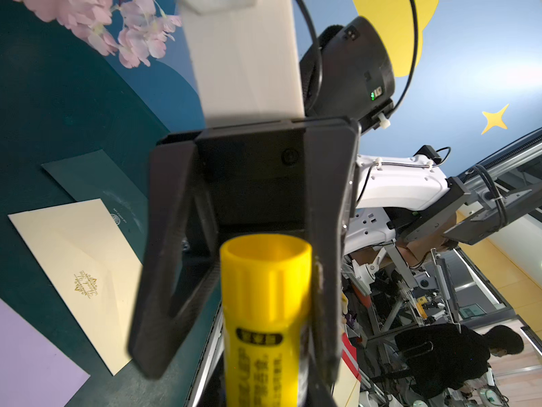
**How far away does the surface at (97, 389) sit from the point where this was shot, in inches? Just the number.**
9.4

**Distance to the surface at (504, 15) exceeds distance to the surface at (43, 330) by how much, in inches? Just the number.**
11.4

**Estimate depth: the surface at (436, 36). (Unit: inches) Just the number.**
21.4

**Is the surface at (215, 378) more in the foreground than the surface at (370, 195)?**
Yes.

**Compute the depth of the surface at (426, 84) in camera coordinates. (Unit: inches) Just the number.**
23.3

